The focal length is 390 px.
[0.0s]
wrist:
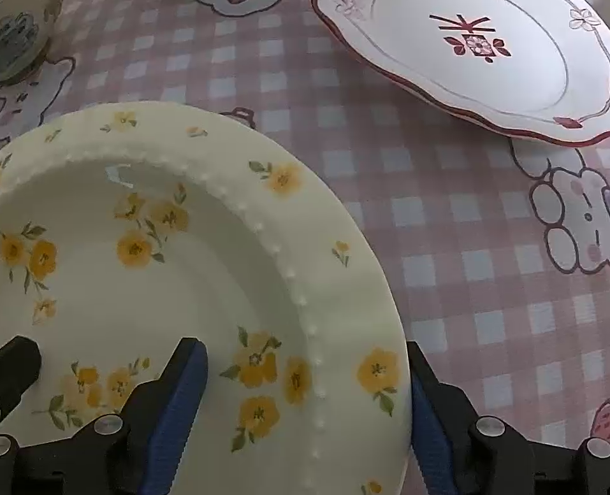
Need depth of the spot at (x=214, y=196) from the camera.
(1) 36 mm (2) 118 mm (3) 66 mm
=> 2
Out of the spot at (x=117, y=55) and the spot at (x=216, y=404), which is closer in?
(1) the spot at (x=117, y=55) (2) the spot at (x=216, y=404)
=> 2
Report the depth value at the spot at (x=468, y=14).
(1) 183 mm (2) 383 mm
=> 1
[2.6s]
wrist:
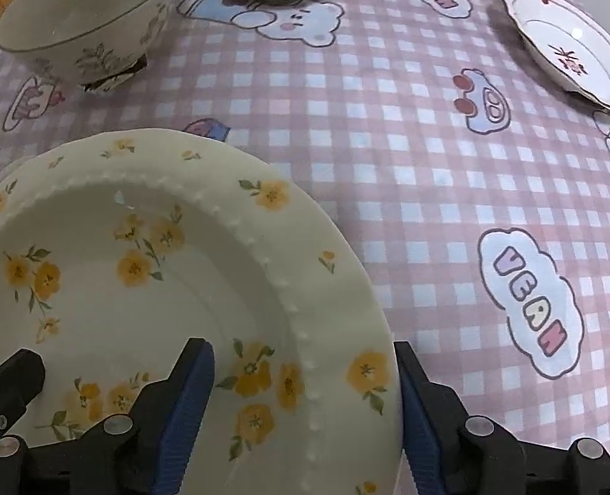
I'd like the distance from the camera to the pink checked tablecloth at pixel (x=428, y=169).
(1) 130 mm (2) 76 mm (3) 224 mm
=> 3
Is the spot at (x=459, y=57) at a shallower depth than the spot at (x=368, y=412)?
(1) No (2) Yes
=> 1
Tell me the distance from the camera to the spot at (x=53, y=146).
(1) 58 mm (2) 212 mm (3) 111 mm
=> 2
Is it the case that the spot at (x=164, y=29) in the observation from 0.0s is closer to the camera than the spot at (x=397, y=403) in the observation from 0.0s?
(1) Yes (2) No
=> 2
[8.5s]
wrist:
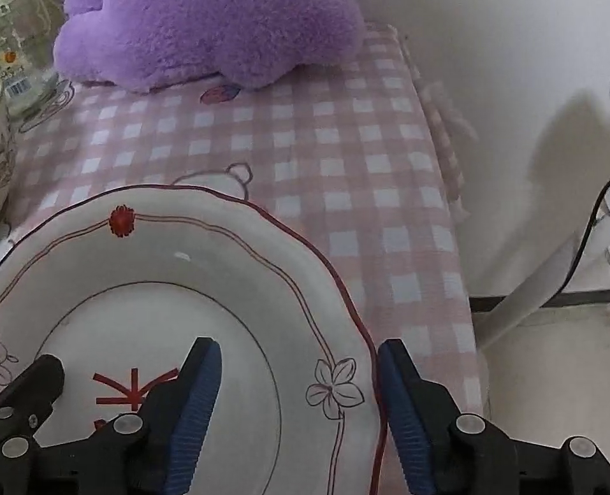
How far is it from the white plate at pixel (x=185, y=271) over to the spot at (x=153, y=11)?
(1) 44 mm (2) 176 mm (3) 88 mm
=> 2
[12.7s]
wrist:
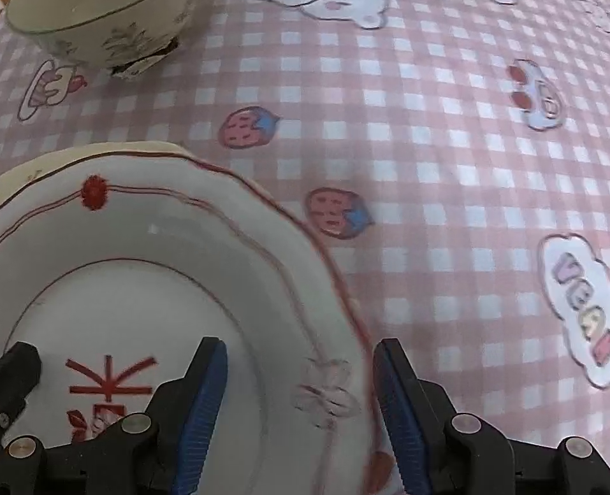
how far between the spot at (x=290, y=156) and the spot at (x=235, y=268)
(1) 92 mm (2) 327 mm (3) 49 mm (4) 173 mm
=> 1
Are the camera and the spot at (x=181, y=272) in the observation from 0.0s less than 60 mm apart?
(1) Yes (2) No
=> 2
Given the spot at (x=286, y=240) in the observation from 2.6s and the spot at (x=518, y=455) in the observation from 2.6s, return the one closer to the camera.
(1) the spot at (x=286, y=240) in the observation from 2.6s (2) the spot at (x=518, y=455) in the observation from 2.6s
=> 2
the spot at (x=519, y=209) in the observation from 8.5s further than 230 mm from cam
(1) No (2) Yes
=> 2
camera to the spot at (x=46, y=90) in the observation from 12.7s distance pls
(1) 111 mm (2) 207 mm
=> 2
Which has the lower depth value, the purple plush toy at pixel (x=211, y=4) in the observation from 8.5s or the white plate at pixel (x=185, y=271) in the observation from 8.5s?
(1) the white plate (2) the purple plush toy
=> 1
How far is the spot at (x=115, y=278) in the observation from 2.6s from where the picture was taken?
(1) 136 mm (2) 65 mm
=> 1
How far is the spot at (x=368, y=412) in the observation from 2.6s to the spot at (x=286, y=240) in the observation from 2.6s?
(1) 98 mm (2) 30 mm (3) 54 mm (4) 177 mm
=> 3
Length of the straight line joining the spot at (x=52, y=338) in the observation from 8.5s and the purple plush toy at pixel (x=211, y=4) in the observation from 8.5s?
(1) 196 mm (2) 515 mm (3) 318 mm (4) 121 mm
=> 1
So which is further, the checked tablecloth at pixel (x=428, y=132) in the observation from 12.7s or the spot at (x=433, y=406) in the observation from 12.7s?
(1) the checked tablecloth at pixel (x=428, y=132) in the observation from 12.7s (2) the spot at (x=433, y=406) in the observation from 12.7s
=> 1
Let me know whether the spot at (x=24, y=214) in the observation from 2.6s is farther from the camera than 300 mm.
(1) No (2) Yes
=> 1
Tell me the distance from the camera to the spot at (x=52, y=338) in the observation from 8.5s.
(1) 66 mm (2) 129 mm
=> 2
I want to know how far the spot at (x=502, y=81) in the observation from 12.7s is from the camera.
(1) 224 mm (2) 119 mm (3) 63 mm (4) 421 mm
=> 1
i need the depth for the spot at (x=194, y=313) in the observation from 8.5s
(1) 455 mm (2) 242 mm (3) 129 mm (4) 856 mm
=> 3
